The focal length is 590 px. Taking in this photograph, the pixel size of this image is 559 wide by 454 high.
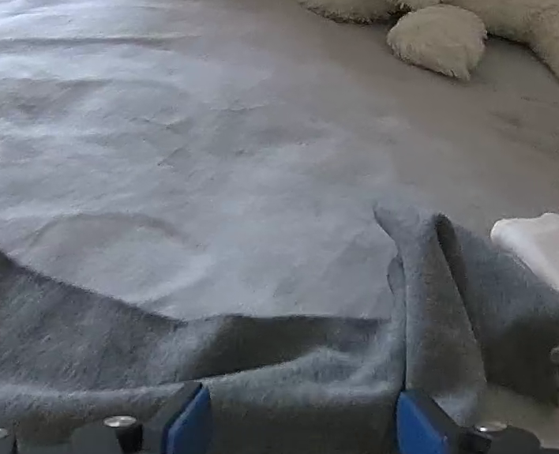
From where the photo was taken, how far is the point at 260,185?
0.957ft

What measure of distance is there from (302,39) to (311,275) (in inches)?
9.21

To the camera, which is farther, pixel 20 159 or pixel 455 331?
pixel 20 159

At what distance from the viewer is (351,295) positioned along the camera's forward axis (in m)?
0.249

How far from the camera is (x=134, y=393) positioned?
187 millimetres

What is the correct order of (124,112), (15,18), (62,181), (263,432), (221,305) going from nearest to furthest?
(263,432)
(221,305)
(62,181)
(124,112)
(15,18)

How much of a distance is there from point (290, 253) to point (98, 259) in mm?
84

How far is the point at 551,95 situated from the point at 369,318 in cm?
30.2

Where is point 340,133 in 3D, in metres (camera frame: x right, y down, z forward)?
(0.035, -0.054, 0.336)

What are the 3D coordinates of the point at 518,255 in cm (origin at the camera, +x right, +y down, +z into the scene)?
(11.4, 1.3, 26.5)

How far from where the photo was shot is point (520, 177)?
34.3cm

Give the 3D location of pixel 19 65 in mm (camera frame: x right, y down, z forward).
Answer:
(-163, -102, 332)

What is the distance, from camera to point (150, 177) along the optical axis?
0.281 meters

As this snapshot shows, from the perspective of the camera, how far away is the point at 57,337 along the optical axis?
202 millimetres

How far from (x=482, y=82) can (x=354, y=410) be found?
324mm

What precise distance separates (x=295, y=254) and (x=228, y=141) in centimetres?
8.5

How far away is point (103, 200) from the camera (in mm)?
263

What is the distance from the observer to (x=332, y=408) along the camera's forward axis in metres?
0.190

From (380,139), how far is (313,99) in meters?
0.050

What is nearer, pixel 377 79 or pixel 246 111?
pixel 246 111

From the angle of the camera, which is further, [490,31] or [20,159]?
[490,31]

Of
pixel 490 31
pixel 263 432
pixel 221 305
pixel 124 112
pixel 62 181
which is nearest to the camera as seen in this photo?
pixel 263 432

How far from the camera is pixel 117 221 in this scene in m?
0.256
